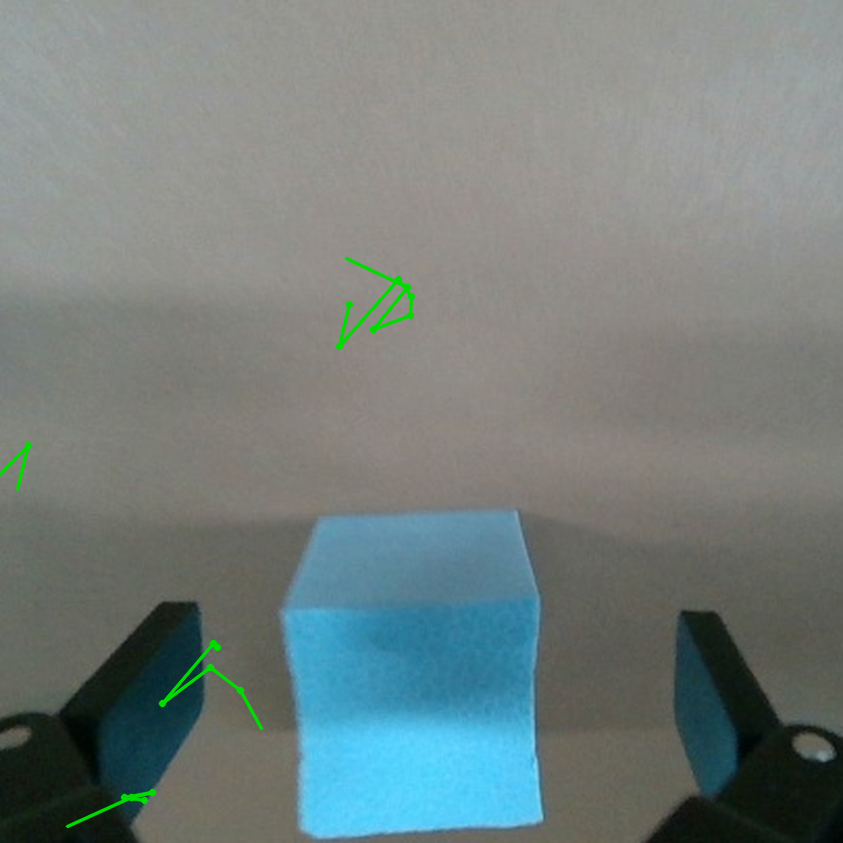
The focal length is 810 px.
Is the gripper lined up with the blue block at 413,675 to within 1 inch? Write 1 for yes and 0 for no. 1
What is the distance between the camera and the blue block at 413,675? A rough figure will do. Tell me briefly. Depth: 7 inches.
